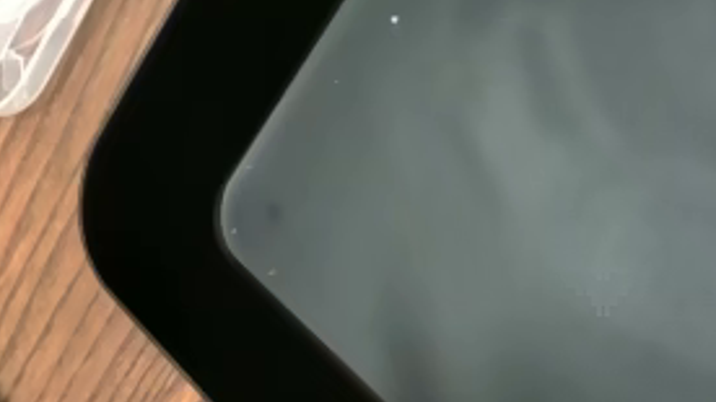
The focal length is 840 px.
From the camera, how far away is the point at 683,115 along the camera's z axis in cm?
17.5

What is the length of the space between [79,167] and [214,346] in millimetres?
95

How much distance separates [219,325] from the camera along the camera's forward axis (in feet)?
0.621

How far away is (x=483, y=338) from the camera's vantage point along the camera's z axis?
0.187 m

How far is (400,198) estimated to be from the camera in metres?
0.198

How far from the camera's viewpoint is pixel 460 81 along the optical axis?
0.639 feet

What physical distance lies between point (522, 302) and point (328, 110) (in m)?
0.065

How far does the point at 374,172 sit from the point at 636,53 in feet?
0.197

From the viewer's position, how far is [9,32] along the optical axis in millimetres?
251

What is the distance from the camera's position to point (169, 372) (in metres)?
0.224

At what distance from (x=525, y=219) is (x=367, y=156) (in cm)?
4.0

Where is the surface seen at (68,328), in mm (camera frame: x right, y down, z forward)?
(-87, 38, 242)

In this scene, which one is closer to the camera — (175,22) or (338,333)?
(175,22)

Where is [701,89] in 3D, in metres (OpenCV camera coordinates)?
(0.064, -0.021, 0.174)

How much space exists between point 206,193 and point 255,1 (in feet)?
0.165

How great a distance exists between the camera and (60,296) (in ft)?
0.804

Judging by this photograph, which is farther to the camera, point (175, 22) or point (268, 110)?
point (268, 110)

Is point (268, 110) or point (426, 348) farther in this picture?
point (268, 110)

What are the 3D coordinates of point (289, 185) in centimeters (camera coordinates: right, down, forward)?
(-1.8, -0.4, 21.1)

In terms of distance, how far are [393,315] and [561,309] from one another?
37mm

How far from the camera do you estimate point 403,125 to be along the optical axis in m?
0.199
